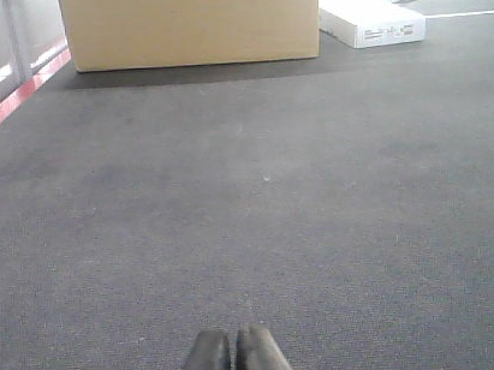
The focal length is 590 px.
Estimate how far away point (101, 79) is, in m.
1.07
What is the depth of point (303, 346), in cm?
37.0
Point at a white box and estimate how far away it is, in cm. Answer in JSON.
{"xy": [374, 19], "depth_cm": 114.0}
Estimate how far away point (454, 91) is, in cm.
83.3
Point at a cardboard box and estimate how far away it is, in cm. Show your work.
Position in the image: (185, 9)
Endpoints: (63, 15), (317, 15)
Apparent span = 317 - 63 = 254 px
Physical span ≈ 45.8 cm
Distance from the camera = focal length · physical span / apparent span = 590 · 45.8 / 254 = 106.4 cm
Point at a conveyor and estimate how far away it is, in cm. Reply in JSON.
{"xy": [225, 188], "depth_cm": 59.3}
